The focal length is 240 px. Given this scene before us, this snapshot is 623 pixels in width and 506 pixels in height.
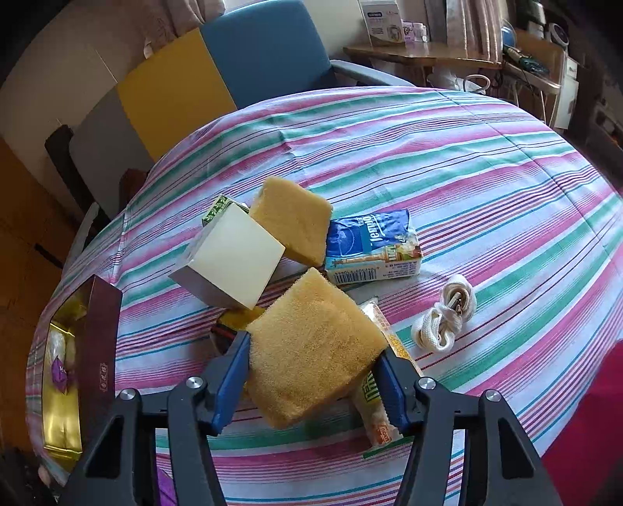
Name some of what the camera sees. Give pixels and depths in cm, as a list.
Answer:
- yellow sponge (315, 350): 10.7 cm
- white box (230, 260): 13.7 cm

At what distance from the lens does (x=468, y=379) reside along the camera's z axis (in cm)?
12.7

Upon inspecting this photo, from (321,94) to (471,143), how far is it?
10.40 inches

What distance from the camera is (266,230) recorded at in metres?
0.17

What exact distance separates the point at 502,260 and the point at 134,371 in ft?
1.28

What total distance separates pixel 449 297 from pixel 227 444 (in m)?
0.20

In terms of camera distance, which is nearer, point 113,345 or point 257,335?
point 257,335

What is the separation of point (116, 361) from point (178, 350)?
0.12 m

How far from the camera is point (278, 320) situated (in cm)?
11.6

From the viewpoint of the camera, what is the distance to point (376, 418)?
4.49 inches

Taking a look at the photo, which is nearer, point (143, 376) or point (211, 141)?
point (143, 376)

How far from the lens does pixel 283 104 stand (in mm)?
331

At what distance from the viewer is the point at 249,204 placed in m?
0.28

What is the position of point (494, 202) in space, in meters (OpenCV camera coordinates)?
(0.197, -0.074, 0.191)

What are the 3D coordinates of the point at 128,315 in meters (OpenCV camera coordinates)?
(-0.239, 0.056, 0.246)

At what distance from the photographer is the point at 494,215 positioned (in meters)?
0.18

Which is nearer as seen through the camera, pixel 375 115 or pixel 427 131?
pixel 427 131

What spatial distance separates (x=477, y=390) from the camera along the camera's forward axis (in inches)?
4.75
